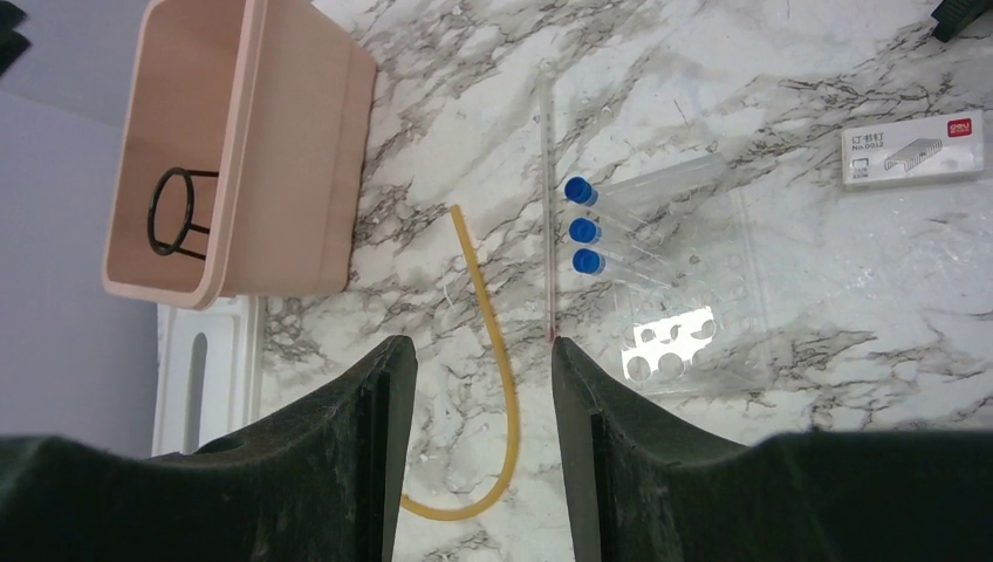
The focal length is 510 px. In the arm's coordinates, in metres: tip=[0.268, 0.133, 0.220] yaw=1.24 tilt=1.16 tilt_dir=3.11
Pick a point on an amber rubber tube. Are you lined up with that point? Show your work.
Amber rubber tube: pixel (466, 512)
Where the gripper would land if it went straight down: (682, 364)
Error right in the image ~ -0.173 m
Error up in the image ~ -0.108 m
Image right, in the arm's axes = (cos(yaw), sin(yaw)) = (cos(1.24), sin(1.24)) = (0.325, 0.946)
Image up, in the arm's axes = (-sin(yaw), cos(yaw)) = (-0.946, 0.325)
Move = error right * image right + error up * image up = -0.173 * (0.325, 0.946) + (-0.108) * (-0.946, 0.325) = (0.046, -0.199) m
New position = tip + move = (0.268, 0.133) + (0.046, -0.199) = (0.314, -0.066) m
Distance to move = sqrt(0.046**2 + (-0.199)**2) = 0.204 m
Lined up (within 0.02 m)? 0.204 >= 0.02, so no
